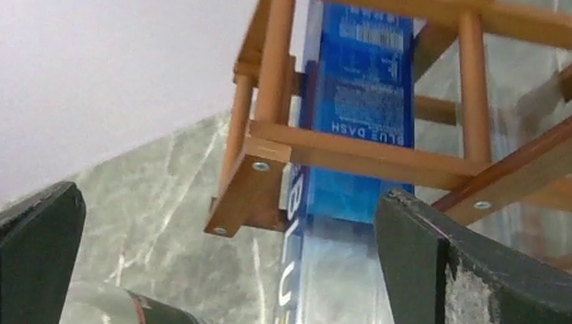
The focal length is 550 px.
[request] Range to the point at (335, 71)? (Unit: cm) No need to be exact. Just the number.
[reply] 32
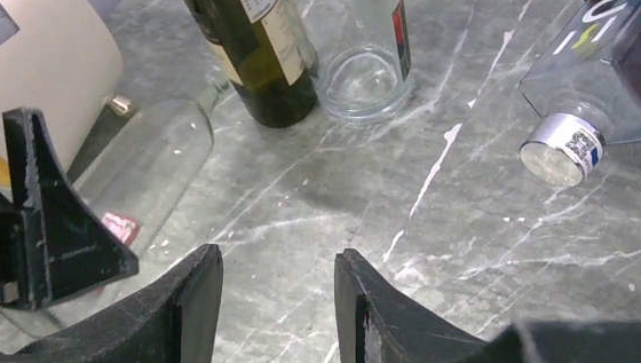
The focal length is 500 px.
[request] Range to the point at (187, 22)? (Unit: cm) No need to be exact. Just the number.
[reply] 62
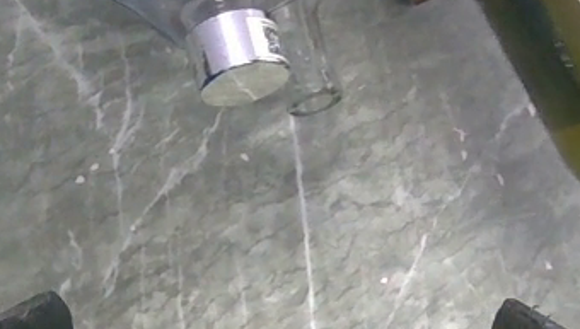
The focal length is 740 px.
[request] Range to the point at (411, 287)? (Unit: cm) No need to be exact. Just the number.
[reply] 44
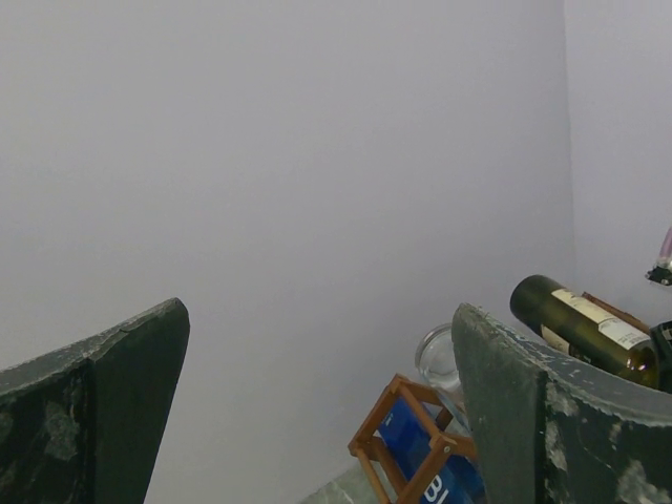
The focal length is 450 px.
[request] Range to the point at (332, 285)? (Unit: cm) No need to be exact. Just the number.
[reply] 68
